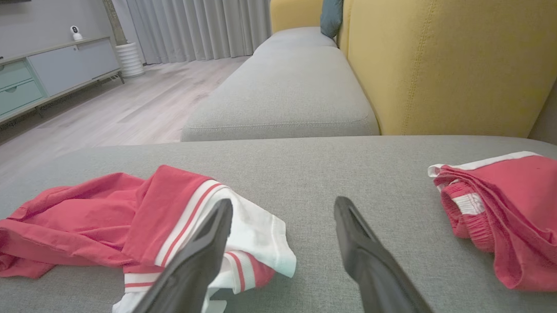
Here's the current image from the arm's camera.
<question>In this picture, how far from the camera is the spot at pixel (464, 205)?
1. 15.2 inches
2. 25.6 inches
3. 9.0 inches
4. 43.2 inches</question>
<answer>3</answer>
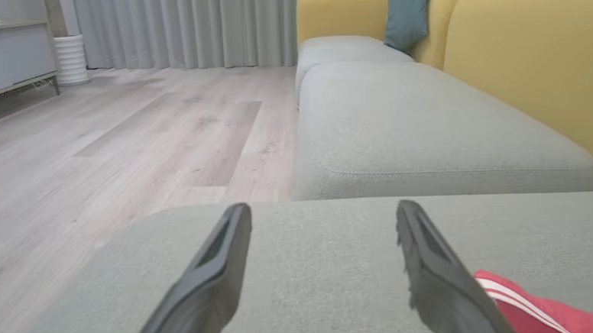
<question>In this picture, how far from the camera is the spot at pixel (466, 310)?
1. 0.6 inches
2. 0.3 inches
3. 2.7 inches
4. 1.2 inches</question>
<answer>3</answer>
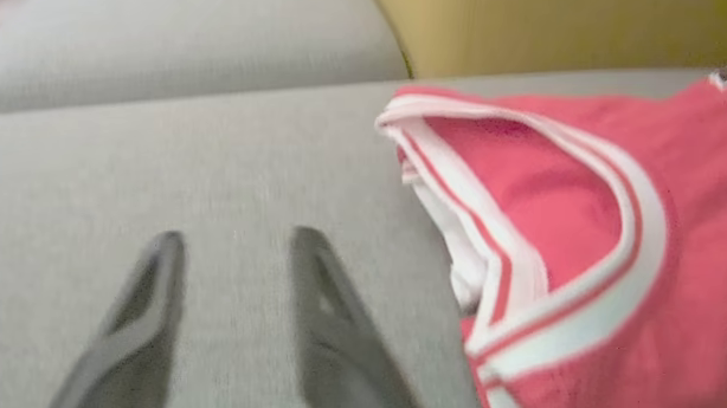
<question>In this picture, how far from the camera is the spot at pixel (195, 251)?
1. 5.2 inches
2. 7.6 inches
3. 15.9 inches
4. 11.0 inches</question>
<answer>4</answer>
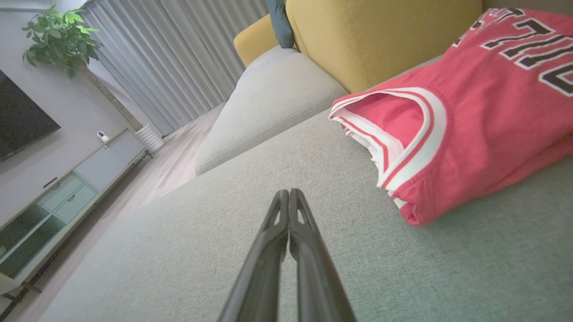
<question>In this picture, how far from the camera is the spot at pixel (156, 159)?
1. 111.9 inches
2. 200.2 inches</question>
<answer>1</answer>
